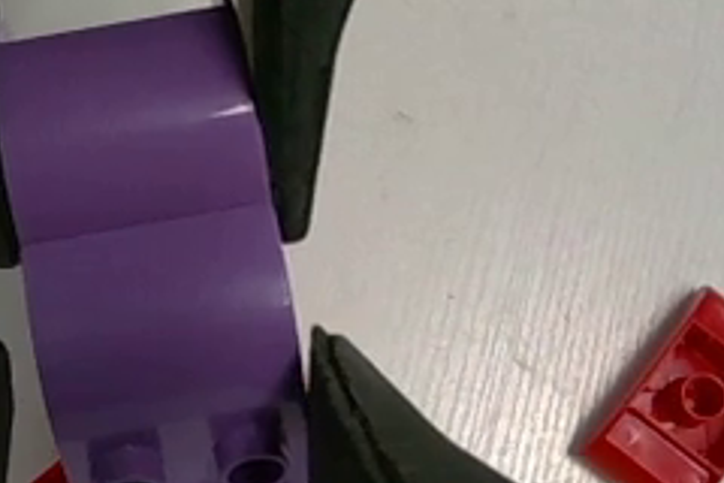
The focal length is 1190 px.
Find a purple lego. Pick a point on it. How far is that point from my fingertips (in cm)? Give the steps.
Where the fingertips would meet: pixel (155, 364), depth ≈ 14.9 cm
Purple lego: pixel (146, 276), depth ≈ 14.5 cm
Ahead = object depth − fingertip depth = 14.5 − 14.9 = -0.4 cm
Right of the fingertips ≈ -0.1 cm
Down from the fingertips ≈ -1.1 cm
Straight-line distance = √(ahead² + right² + down²) = √((-0.4)² + (-0.1)² + (-1.1)²) = 1.2 cm
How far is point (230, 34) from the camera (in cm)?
15.1
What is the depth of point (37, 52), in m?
0.151
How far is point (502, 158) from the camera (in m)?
0.363
